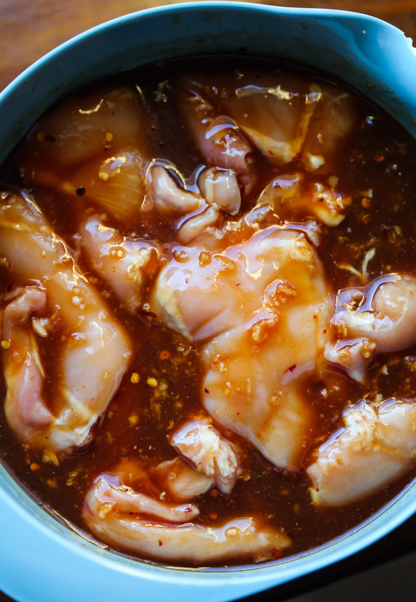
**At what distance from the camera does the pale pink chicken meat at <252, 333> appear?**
The camera is 0.382 meters from the pale pink chicken meat at <252, 333>.

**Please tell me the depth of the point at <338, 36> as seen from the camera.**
Roughly 0.371 meters.

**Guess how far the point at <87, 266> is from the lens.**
Its depth is about 0.397 meters.

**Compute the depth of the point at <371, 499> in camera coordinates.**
I'd estimate 0.397 meters.

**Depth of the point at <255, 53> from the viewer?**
The point at <255, 53> sits about 0.395 meters away.

